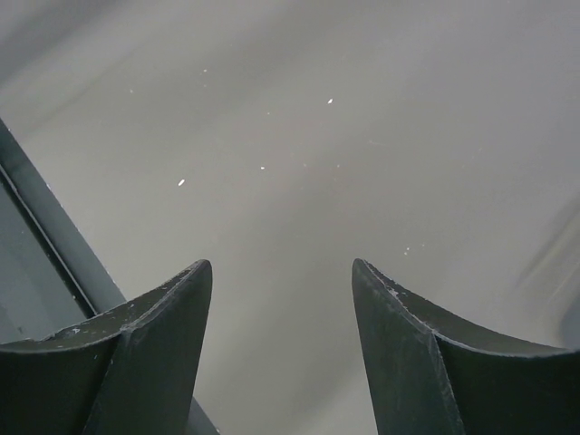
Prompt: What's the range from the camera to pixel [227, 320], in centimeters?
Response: 33.8 cm

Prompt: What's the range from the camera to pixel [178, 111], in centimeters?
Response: 41.0 cm

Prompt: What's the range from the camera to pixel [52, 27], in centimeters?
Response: 46.7 cm

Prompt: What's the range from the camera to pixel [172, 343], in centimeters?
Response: 9.8 cm

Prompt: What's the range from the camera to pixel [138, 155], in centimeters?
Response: 39.9 cm

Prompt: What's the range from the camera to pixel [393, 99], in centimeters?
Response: 38.4 cm

